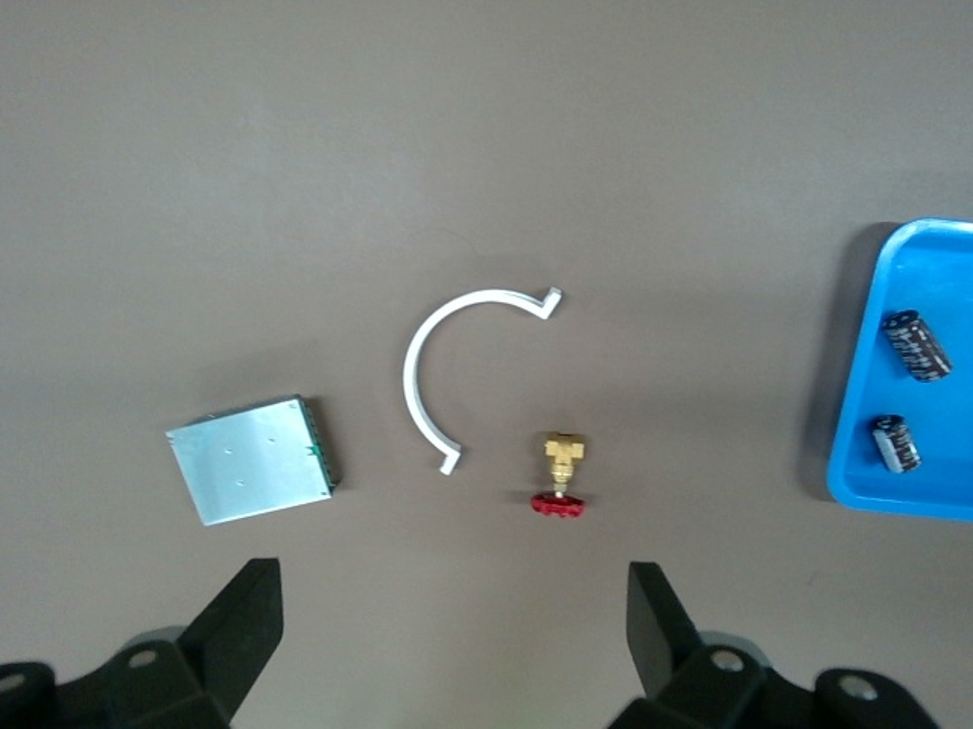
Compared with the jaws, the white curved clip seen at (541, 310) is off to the right.
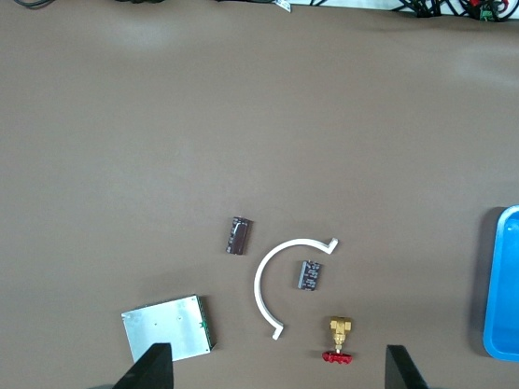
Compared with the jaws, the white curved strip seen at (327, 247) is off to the right.
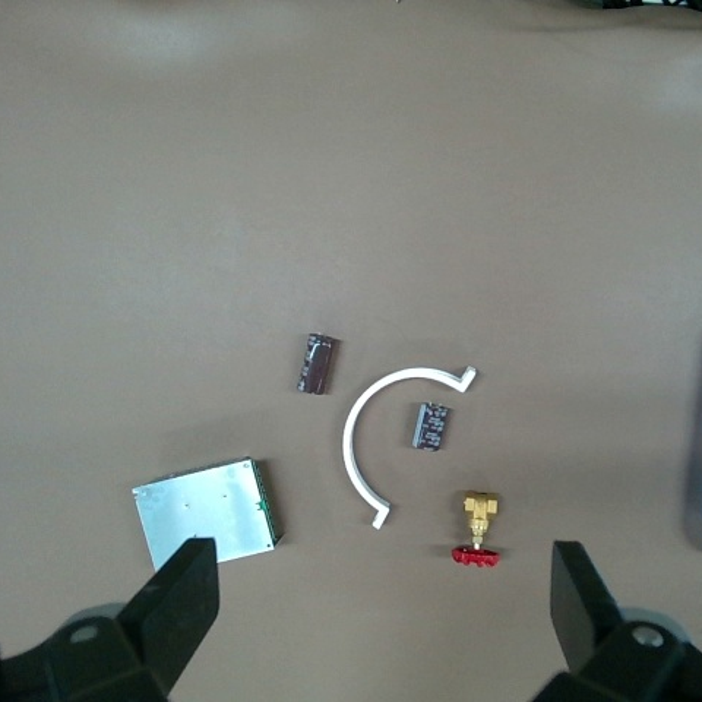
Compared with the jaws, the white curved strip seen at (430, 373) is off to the right.
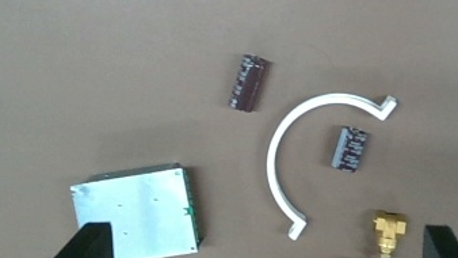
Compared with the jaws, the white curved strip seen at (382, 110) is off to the right.
